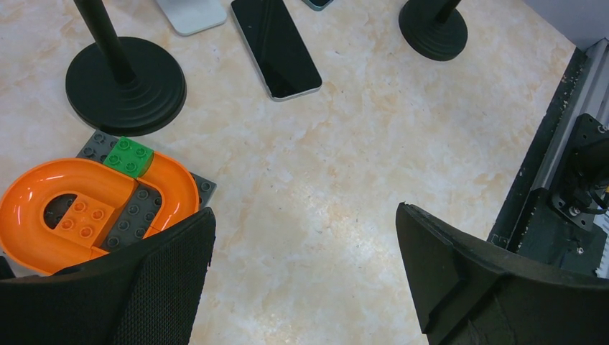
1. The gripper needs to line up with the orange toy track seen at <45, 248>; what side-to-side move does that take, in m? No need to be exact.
Close to 0.21 m to the left.
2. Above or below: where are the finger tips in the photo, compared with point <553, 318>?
In the photo, the finger tips are above point <553, 318>.
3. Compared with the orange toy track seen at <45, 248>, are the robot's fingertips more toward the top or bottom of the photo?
The robot's fingertips are closer to the top edge than the orange toy track seen at <45, 248>.
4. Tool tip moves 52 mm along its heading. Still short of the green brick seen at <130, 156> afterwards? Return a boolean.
true
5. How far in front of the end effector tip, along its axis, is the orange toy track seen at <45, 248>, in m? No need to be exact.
It's 0.03 m.
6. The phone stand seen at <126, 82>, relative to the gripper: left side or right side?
Left!
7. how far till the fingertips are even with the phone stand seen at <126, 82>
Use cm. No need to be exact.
Around 19 cm forward.
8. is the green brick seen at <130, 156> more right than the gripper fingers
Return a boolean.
false
